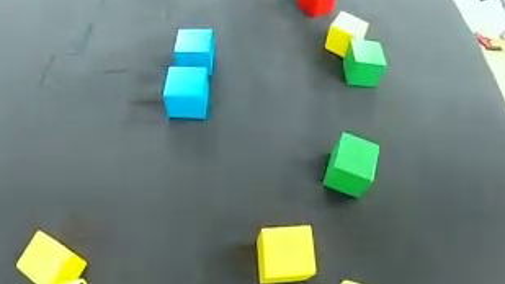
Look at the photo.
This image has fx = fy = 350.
Starting a slow upward pan at the bottom of the picture, which would a viewer see before the other: the green cube at (353, 157) or the yellow cube at (285, 247)?

The yellow cube.

From the camera's view, a person staring at the blue cube at (187, 87) hears 'look at the yellow cube at (285, 247)'. Which way do they turn, left or right?

Right.

After a pan to centre the green cube at (353, 157) that stops halfway, on which side of centre does the green cube at (353, 157) remain, left or right?

Right.

Is it wrong to say that the blue cube at (187, 87) sits left of the green cube at (353, 157) from the camera's point of view?

No.

